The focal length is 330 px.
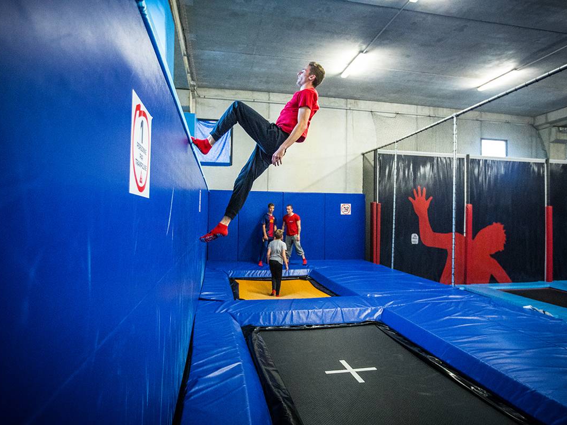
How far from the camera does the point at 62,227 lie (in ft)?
1.36

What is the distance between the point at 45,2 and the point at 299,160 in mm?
8062

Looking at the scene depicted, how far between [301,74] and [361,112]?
6.93m

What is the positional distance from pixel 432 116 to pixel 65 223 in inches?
396

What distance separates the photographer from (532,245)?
712 cm

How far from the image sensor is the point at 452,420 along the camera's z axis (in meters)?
1.83

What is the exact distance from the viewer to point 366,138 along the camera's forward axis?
342 inches

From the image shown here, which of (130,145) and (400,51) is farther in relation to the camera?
(400,51)

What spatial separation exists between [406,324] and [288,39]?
506cm

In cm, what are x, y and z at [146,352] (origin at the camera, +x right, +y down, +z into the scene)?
(-38, 39, 94)

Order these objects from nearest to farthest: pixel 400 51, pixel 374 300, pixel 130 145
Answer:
pixel 130 145, pixel 374 300, pixel 400 51

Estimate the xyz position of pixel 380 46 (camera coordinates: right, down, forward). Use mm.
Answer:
(1775, -3024, 5954)

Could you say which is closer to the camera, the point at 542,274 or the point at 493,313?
the point at 493,313

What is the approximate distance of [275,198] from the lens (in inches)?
297

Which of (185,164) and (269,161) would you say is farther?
(269,161)

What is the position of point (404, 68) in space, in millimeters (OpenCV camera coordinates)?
(2522, -3000, 6805)

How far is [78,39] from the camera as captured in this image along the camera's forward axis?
438 millimetres

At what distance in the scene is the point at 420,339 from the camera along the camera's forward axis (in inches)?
110

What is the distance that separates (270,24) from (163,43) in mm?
3456

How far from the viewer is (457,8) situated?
4798 millimetres

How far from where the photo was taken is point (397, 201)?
7281 mm

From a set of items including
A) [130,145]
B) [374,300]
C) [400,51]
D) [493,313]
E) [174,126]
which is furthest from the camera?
[400,51]

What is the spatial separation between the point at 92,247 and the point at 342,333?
3.00 metres
